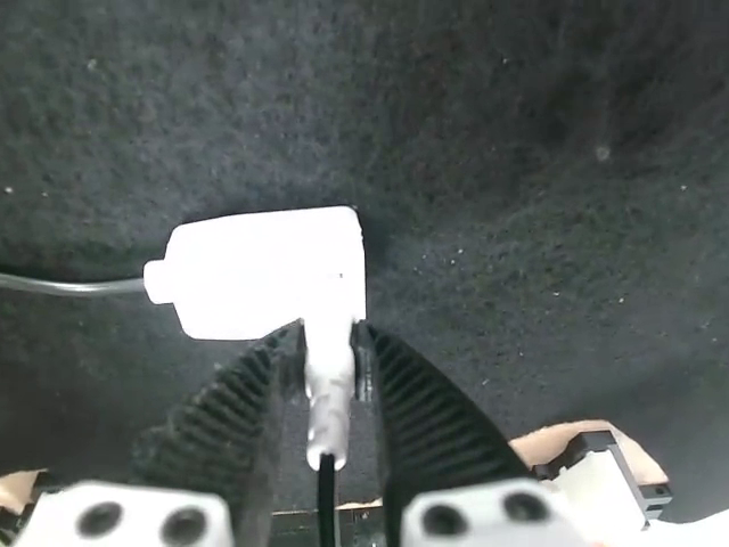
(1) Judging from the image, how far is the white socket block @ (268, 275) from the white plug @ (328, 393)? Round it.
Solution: Approx. 3 cm.
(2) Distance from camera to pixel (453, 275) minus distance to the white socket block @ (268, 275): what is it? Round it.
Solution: Approx. 2 cm.
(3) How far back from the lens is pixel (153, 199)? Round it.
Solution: Approx. 13 cm.
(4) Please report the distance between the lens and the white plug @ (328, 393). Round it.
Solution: Approx. 12 cm.
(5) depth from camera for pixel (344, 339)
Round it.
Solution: Approx. 13 cm.
